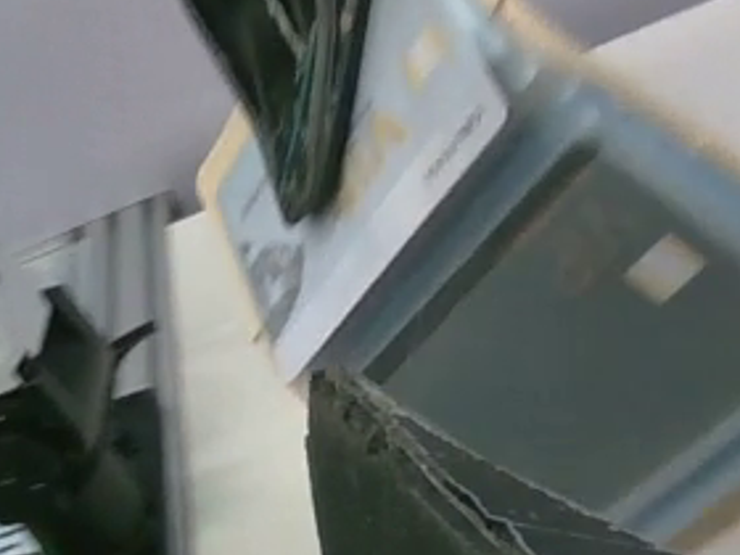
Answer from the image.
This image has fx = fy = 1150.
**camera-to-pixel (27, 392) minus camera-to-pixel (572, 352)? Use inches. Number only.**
9.6

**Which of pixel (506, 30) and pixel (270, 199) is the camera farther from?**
pixel (270, 199)

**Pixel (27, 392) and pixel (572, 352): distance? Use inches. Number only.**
12.2

